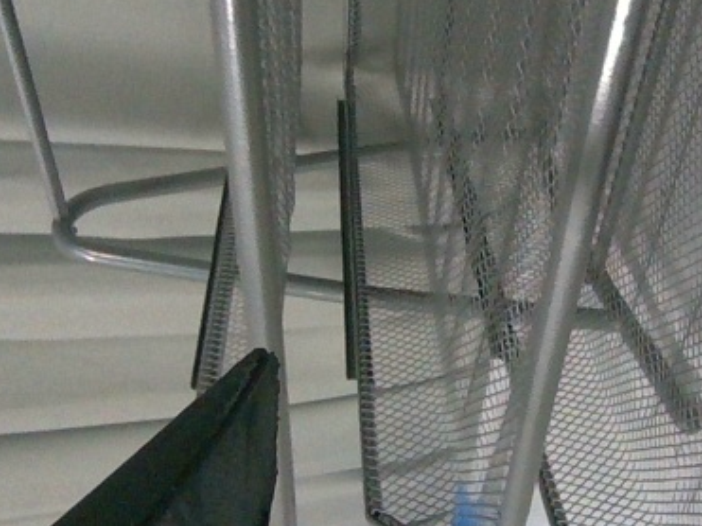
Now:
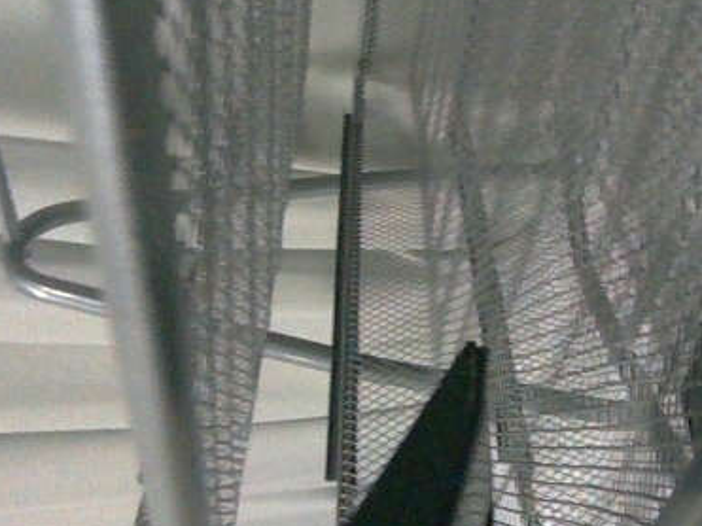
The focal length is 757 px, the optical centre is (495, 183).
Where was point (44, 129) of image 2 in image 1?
[71, 136]
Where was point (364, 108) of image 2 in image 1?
[354, 95]
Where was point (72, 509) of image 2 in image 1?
hidden
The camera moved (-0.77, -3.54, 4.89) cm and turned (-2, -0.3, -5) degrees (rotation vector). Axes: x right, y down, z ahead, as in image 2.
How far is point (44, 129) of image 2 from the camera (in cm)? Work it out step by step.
In image 1: (71, 136)
Lens distortion: small
With the camera's turn undone = (71, 136) rotated by (2, 0.3, 5) degrees = (82, 73)
Parallax in y = 73 − 129 = -56 px
Pixels from centre = 73 − 183 = -110 px
Depth = (focal length × move down − pixels from centre × move ahead) / parallax = (757 × (-3.54) − (-110) × 4.89) / (-56) = (-2679.78 − (-537.9)) / (-56) = -2141.88 / (-56) = 38.2 cm
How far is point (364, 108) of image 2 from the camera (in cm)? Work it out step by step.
In image 1: (354, 95)
Lens distortion: small
With the camera's turn undone = (354, 95) rotated by (2, 0.3, 5) degrees = (367, 56)
Parallax in y = 56 − 108 = -52 px
Pixels from centre = 56 − 183 = -127 px
Depth = (focal length × move down − pixels from centre × move ahead) / parallax = (757 × (-3.54) − (-127) × 4.89) / (-52) = (-2679.78 − (-621.03)) / (-52) = -2058.75 / (-52) = 39.6 cm
